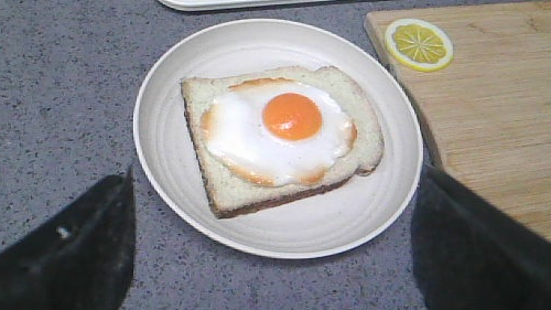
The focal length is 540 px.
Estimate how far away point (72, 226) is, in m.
0.085
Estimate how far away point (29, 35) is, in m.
0.420
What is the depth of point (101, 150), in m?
0.365
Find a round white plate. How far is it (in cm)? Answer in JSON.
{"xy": [331, 223], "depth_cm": 35.1}
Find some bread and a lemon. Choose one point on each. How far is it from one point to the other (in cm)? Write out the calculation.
Bread: at (233, 195), depth ≈ 33.8 cm
Lemon: at (419, 44), depth ≈ 46.2 cm
Offset across the image ≈ 18.2 cm
Depth offset = 46.2 - 33.8 = 12.4 cm
Total distance = √(offset across the image² + depth offset²) = √(18.2² + 12.4²) = 22.0 cm
